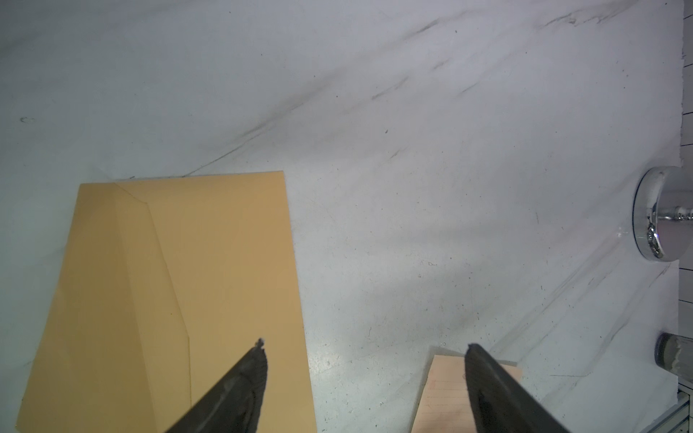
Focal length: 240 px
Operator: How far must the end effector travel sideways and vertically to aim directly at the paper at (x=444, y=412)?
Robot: Right 10.2 centimeters and down 21.7 centimeters
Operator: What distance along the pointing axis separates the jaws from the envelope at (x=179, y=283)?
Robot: 7.4 centimeters
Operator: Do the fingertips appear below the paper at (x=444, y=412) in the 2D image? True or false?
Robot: False
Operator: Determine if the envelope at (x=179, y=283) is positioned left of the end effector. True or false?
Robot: True
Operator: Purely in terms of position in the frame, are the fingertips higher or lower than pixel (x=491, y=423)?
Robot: Higher
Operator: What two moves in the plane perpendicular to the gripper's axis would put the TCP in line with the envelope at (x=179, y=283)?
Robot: Left 12.6 centimeters and down 3.2 centimeters
